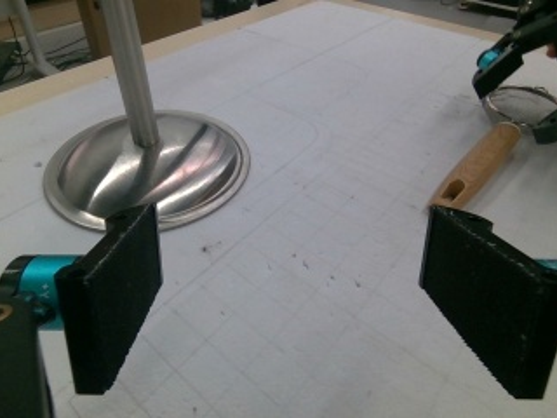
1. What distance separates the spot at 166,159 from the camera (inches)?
~10.6 inches
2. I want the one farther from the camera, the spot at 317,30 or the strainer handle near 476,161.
The spot at 317,30
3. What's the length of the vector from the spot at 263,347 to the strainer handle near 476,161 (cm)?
~20.0 centimeters
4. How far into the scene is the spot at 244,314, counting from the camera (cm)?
~19.3 centimeters
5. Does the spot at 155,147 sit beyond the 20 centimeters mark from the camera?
Yes
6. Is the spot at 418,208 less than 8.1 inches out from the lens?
No
